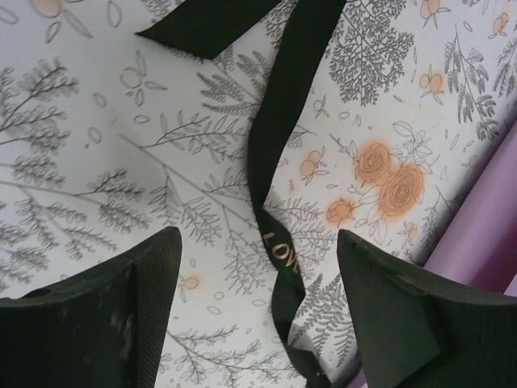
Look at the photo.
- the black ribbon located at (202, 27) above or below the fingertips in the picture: above
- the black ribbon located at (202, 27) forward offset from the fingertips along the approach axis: 0.064 m
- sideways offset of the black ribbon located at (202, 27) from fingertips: left: 0.026 m
